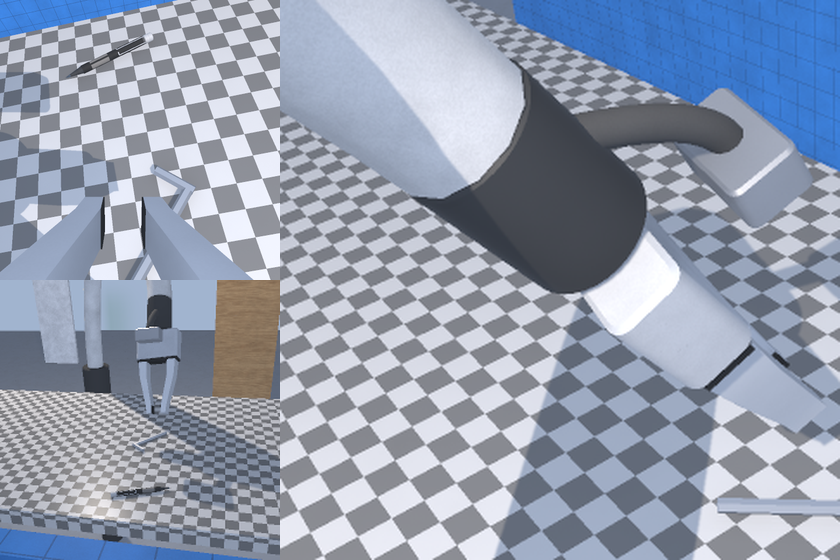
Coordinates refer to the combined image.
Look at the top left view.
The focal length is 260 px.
**Can you see whether the point at (207,17) or the hex key @ (176,207) is farther from the camera?**
The point at (207,17) is the farther one.

**Can you see whether the point at (259,179) or the pen @ (112,55) is farther from the camera?**
The pen @ (112,55) is the farther one.

**Can you see whether the point at (260,95) or the point at (242,245) is farther from the camera?**
The point at (260,95) is the farther one.

**Can you see whether the point at (59,9) or the point at (60,141) is farther from the camera?**
The point at (59,9) is the farther one.

**How far does the camera sit from the point at (60,16)? (in mm) Roughly is fine.**
I'd estimate 584 mm.

